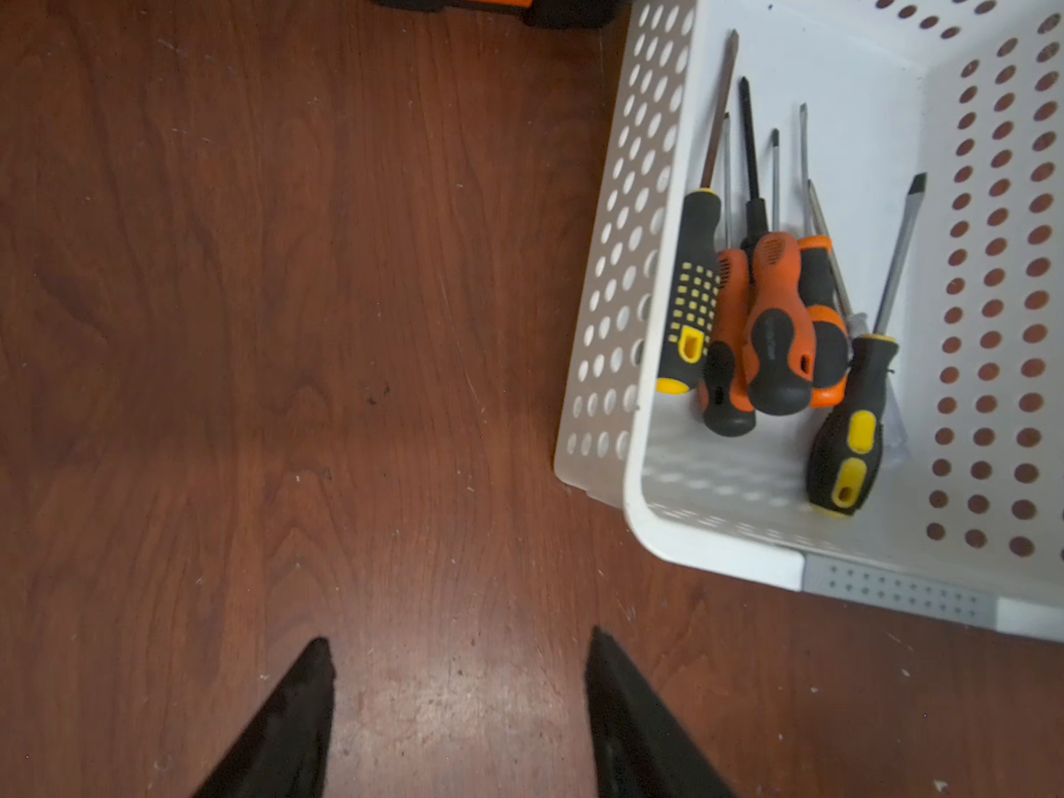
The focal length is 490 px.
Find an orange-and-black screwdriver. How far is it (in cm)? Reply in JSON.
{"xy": [816, 246], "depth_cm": 24.8}
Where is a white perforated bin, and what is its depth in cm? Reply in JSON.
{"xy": [962, 56], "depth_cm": 27.8}
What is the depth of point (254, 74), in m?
0.22
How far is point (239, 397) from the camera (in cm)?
20.5
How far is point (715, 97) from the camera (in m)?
0.26
